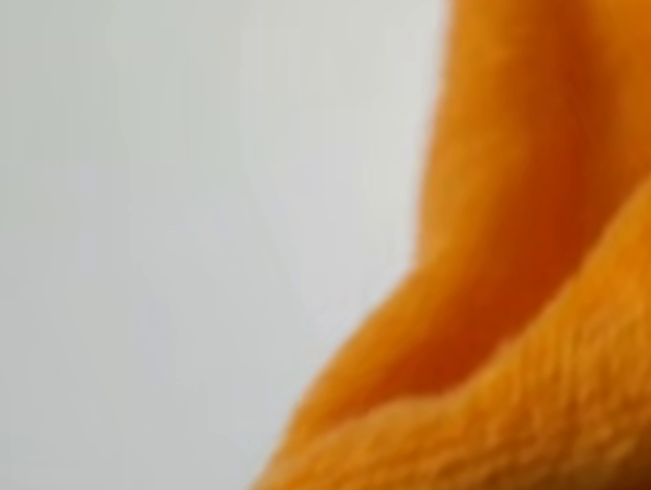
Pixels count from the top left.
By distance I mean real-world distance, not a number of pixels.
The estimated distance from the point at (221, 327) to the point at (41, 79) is 0.149 meters.
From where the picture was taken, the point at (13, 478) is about 0.470 meters away.
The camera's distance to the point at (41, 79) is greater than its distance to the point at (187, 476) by 0.091 meters.
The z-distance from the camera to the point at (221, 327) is 0.368 meters.
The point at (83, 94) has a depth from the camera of 0.443 meters.
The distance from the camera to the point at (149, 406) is 0.398 meters.
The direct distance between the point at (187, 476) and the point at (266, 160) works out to 0.097 meters.
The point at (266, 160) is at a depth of 0.354 meters.
